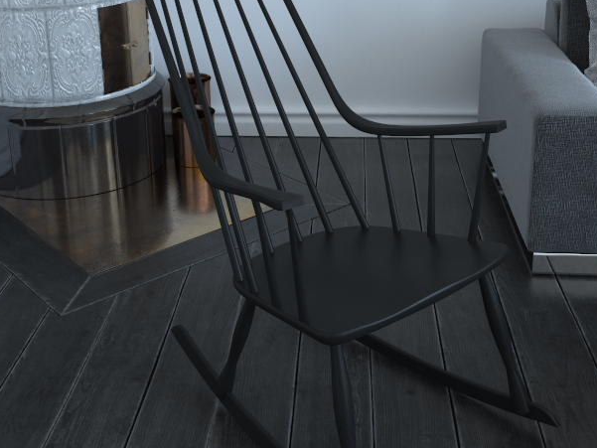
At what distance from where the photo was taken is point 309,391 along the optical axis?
6.81 feet

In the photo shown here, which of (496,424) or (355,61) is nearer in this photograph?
(496,424)

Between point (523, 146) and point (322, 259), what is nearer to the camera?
point (322, 259)

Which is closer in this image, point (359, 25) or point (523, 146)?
point (523, 146)

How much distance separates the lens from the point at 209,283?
2521 millimetres

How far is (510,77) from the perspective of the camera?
2719mm

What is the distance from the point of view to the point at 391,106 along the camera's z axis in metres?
3.56

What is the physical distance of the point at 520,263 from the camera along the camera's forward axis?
8.63 feet

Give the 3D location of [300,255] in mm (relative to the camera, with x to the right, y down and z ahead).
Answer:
(3, 67, 1944)

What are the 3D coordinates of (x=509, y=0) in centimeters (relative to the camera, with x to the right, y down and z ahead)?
(81, -86, 335)

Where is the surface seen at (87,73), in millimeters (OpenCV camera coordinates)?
(-722, -514, 2926)

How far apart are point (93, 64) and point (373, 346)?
141 centimetres

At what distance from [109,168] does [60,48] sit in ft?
1.55

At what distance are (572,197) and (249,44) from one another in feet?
5.05

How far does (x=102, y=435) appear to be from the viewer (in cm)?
193

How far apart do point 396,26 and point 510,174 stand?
950 millimetres

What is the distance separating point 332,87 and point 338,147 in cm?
147

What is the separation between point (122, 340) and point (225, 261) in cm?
48

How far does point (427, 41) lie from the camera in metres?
3.43

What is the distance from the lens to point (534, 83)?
8.46 ft

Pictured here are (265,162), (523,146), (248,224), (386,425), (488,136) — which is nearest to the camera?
(488,136)

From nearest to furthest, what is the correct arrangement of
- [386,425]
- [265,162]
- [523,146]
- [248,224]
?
1. [386,425]
2. [523,146]
3. [248,224]
4. [265,162]

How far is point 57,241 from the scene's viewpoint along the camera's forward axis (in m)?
2.75
